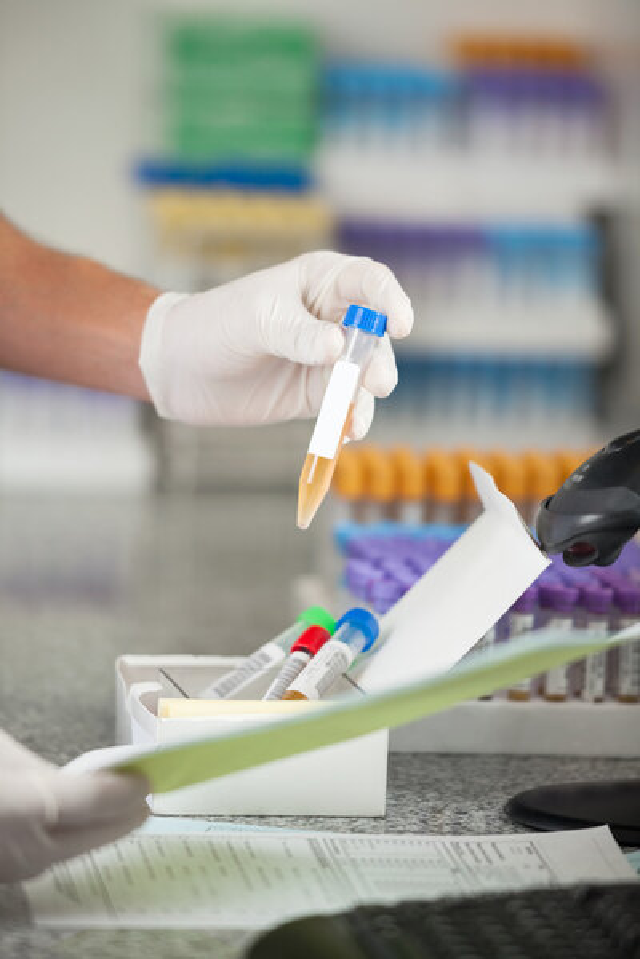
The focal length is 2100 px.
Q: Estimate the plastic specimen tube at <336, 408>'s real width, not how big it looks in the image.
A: approx. 15 mm
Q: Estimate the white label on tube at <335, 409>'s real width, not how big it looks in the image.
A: approx. 13 mm
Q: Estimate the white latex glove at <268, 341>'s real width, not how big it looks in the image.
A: approx. 82 mm
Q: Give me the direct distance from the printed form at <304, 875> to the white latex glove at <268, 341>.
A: approx. 340 mm
